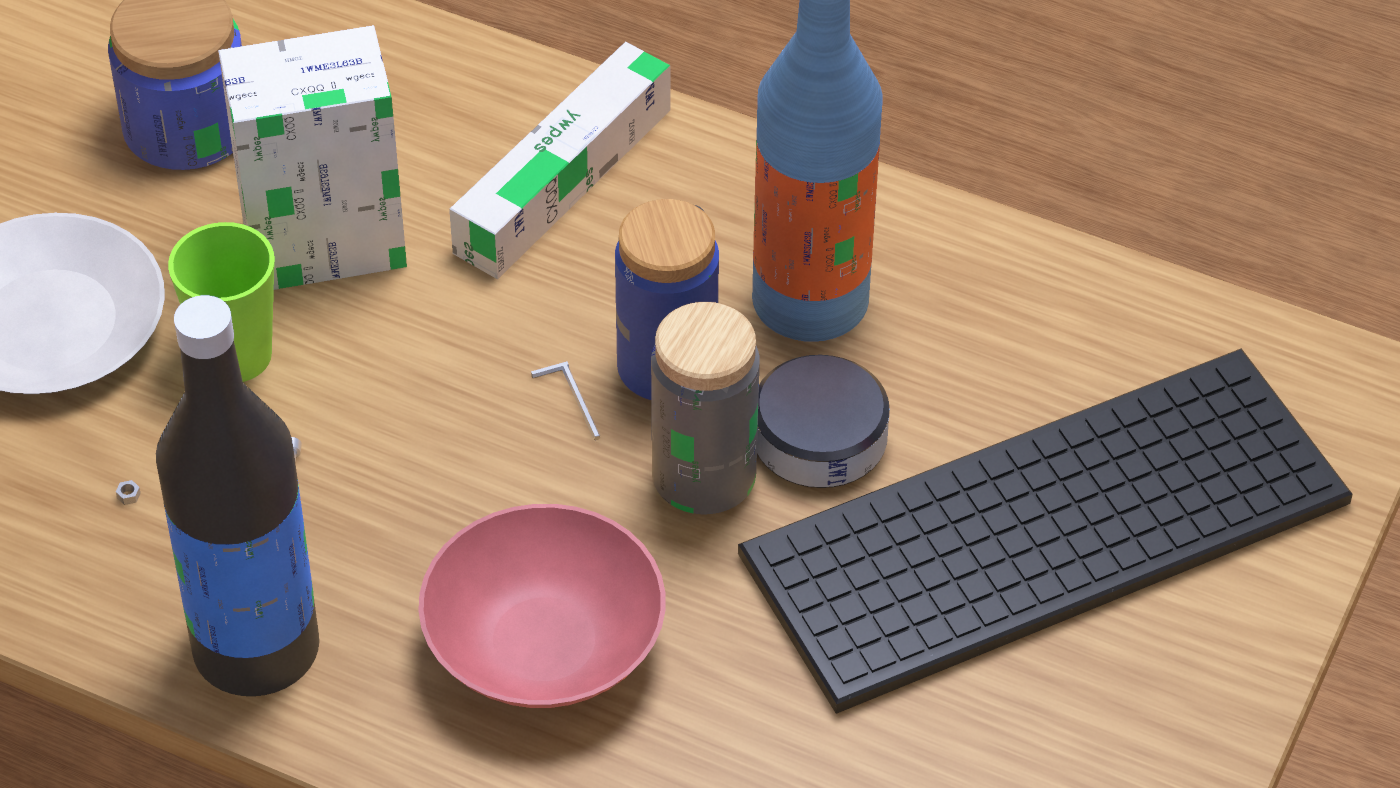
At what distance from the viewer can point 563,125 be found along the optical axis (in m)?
2.27

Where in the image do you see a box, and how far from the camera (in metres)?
[317, 154], 2.149 metres

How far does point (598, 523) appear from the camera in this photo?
2070 millimetres

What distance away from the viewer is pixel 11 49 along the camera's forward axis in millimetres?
2373

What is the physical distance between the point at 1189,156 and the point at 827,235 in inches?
47.59

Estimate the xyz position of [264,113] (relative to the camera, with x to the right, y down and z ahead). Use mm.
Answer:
(-267, -172, 2115)

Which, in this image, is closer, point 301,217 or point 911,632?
point 911,632

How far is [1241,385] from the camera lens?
2.17 meters

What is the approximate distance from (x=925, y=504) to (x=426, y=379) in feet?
1.09

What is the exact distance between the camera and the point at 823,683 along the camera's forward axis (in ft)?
6.66

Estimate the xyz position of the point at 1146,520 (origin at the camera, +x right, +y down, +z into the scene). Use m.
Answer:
(0.272, 0.077, 2.101)

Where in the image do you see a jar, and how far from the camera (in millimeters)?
(172, 79), 2236 millimeters

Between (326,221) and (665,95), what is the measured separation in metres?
0.26

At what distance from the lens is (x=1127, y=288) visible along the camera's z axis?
2.24 meters

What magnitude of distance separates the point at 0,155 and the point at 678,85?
3.673 ft

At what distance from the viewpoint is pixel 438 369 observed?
7.201ft

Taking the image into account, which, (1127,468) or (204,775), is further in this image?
(204,775)

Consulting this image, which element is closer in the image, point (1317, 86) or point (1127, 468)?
point (1127, 468)

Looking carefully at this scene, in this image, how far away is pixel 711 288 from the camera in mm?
2110
